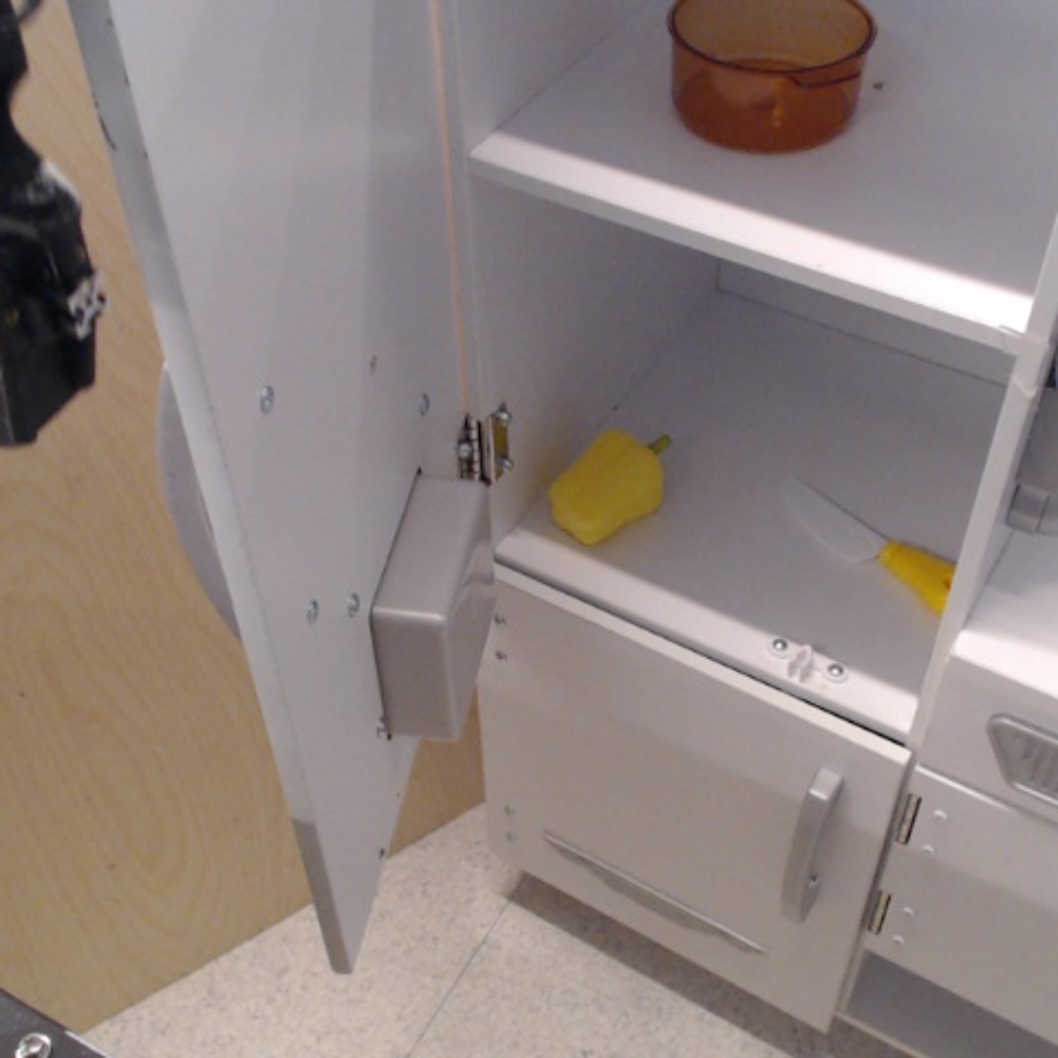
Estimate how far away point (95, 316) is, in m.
0.264
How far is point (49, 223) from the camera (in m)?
0.241
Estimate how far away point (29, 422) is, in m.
0.283
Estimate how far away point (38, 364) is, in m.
0.285
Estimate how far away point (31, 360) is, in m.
0.283
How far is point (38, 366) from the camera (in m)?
0.285
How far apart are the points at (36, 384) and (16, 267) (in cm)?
4.0
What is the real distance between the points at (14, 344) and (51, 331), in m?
0.007
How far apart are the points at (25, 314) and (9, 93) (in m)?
0.044
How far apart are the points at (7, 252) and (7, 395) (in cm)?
3.4
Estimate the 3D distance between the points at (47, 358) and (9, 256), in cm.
4.0
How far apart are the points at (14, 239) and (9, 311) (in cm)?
1.9
